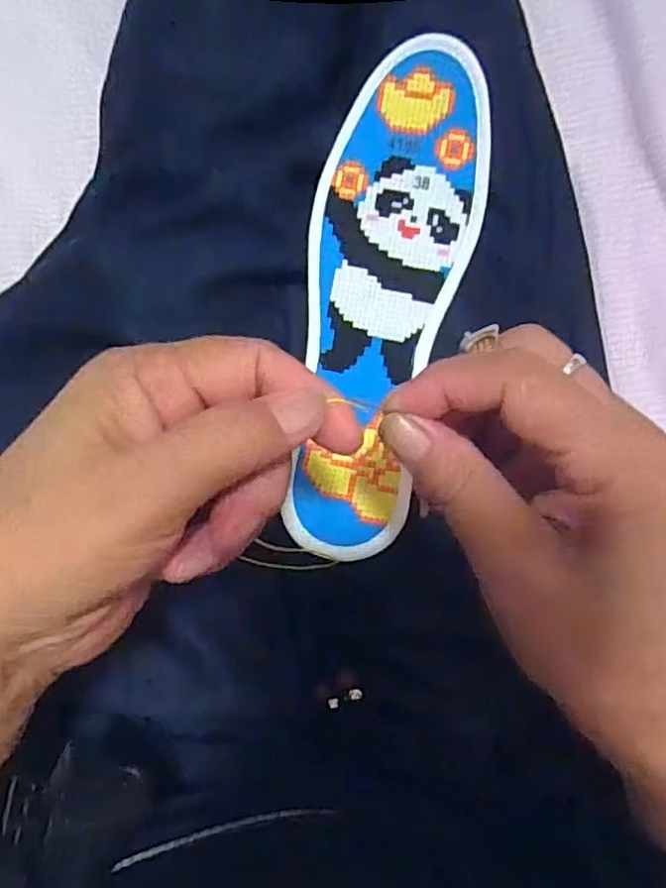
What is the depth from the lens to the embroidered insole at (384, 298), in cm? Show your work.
Opposite edges: (444, 33), (311, 551)
Real size parallel to the image plane ≈ 23.8 cm
Size in pixels = sqrt((444 - 311)^2 + (551 - 33)^2) = 535 px
Focal length ≈ 630 px
Depth = focal length * real size / size in pixels = 630 * 23.8 / 535 = 28.0 cm
